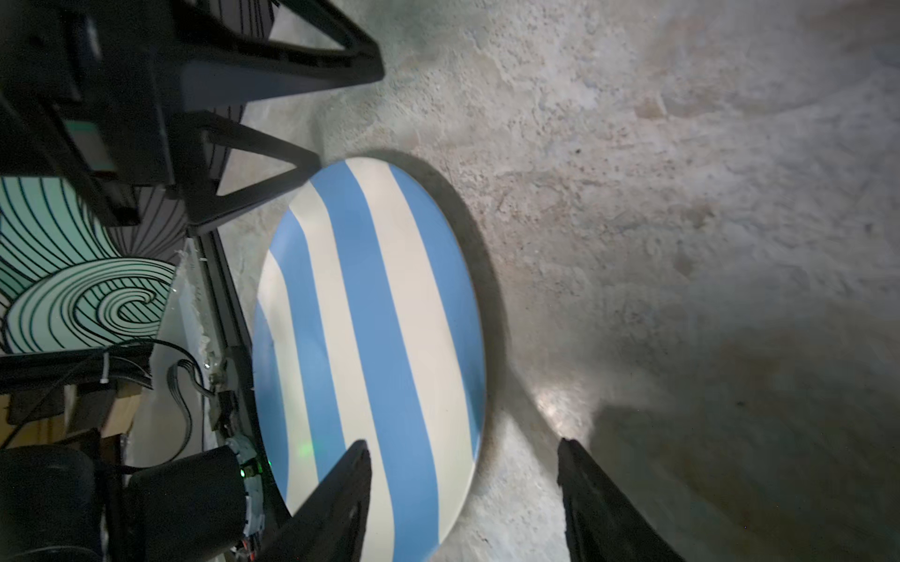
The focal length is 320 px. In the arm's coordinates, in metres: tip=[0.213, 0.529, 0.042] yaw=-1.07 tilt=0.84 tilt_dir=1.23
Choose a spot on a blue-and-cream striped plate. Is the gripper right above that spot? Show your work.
Blue-and-cream striped plate: at (370, 346)
Going straight down, the gripper lands at: (508, 430)
Offset right in the image: about -0.078 m
Offset up in the image: about 0.026 m
Image right, in the arm's axes = (cos(yaw), sin(yaw)) = (cos(-1.07), sin(-1.07)) = (0.480, -0.877)
Image up, in the arm's axes = (-sin(yaw), cos(yaw)) = (0.877, 0.480)
Move = offset right * image right + offset up * image up = -0.078 * (0.480, -0.877) + 0.026 * (0.877, 0.480) = (-0.015, 0.081) m
Target = tip + move = (0.213, 0.529) + (-0.015, 0.081) = (0.198, 0.610) m
Length of the move = sqrt((-0.015)^2 + 0.081^2) = 0.082 m
Lined up (within 0.02 m)? 0.082 >= 0.02, so no
